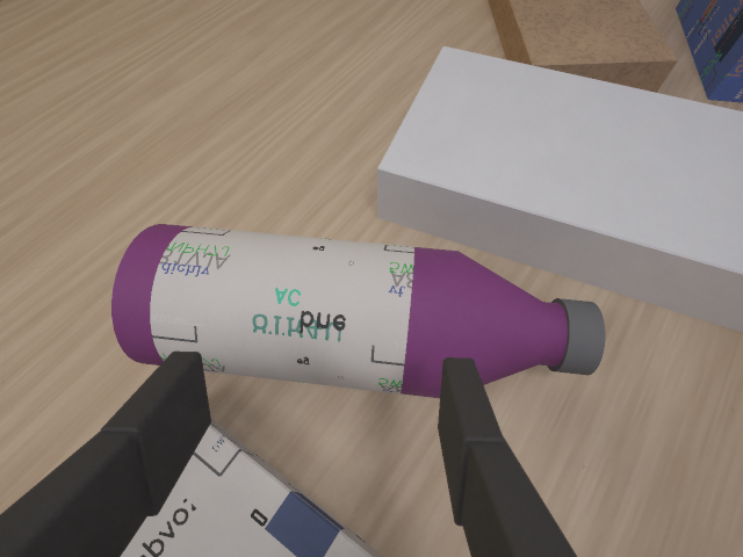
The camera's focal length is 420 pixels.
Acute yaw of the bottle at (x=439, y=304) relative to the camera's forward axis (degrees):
81
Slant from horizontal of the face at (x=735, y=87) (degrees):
90
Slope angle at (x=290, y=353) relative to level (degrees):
58
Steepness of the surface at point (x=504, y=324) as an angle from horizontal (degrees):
32
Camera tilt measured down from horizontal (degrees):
61
